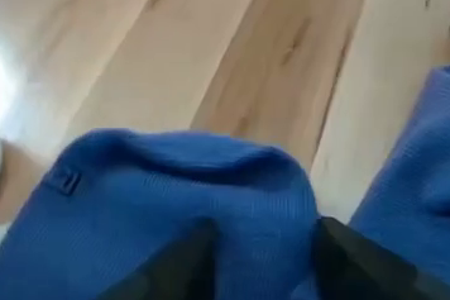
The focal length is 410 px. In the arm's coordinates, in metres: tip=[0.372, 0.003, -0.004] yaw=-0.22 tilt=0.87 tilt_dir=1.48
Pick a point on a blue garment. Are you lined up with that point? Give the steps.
Blue garment: pixel (261, 220)
Going straight down, the gripper lands at: (270, 238)
Offset right in the image ≈ -0.002 m
Offset up in the image ≈ 0.001 m
Image right, in the arm's axes = (cos(yaw), sin(yaw)) = (cos(-0.22), sin(-0.22)) = (0.976, -0.218)
Image up, in the arm's axes = (-sin(yaw), cos(yaw)) = (0.218, 0.976)
Move = offset right × image right + offset up × image up = -0.002 × (0.976, -0.218) + 0.001 × (0.218, 0.976) = (-0.002, 0.001) m
Target = tip + move = (0.372, 0.003) + (-0.002, 0.001) = (0.370, 0.004) m
Distance to move = √((-0.002)² + 0.001²) = 0.002 m
Lined up (within 0.02 m)? 0.002 < 0.02, so yes
